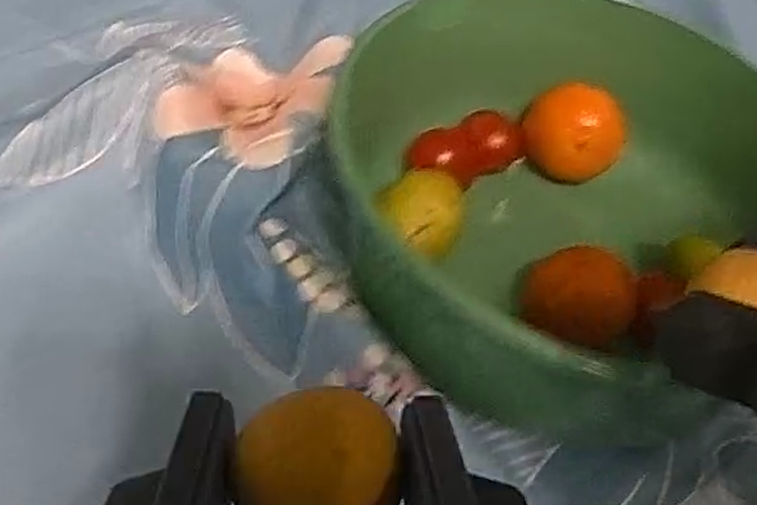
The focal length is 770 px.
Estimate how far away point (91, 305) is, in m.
0.28
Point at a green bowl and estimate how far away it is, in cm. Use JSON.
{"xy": [722, 156], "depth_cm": 31.6}
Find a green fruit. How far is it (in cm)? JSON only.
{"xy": [424, 206], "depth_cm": 28.8}
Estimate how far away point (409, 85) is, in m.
0.32
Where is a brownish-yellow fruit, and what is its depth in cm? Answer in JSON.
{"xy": [320, 455], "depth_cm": 10.2}
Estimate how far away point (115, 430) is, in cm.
25.3
